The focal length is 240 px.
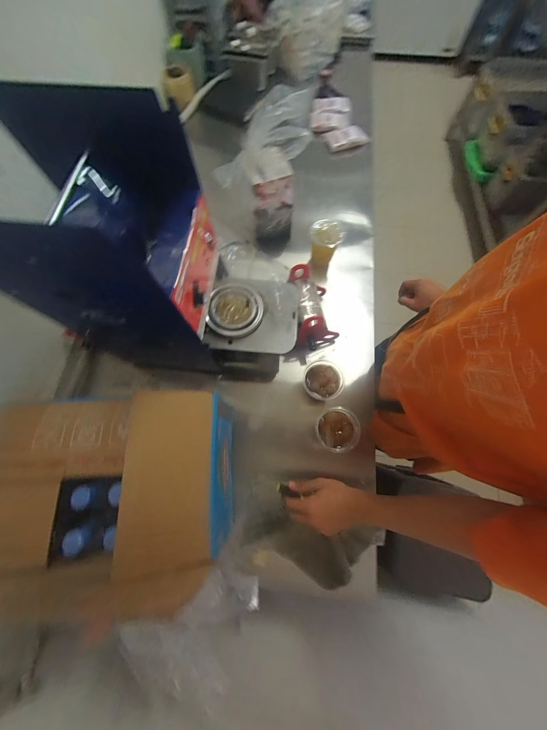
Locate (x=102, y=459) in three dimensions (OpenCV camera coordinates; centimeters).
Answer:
(-28.4, 15.6, 40.0)

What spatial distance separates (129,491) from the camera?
0.380 metres

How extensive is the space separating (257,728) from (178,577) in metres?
0.309

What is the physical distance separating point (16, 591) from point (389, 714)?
636 millimetres

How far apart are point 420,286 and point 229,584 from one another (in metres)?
0.750

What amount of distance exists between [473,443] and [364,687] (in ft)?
1.703

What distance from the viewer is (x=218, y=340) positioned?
1.630 ft

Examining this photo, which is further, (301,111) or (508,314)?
(301,111)

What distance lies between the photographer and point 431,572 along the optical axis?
74.3 cm

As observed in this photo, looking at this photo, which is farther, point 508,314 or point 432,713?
point 432,713

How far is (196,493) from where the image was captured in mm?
422

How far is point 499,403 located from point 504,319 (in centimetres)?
8.1

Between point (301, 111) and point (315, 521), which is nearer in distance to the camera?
point (315, 521)

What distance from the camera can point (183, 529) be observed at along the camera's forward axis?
376mm

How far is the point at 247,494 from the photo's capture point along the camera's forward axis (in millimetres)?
517

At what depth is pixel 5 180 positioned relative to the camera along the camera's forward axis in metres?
0.441

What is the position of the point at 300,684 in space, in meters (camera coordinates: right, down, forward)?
(0.048, 0.578, 0.438)

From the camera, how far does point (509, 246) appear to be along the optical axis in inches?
10.41

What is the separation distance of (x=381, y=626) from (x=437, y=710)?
140mm

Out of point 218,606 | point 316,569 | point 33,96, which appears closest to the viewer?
point 33,96

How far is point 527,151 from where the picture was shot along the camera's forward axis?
1400 mm

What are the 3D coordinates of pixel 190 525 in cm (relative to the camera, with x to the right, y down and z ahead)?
(-13.2, 25.5, 38.3)

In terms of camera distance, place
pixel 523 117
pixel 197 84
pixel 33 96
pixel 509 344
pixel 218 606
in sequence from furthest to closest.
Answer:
pixel 523 117, pixel 197 84, pixel 218 606, pixel 33 96, pixel 509 344
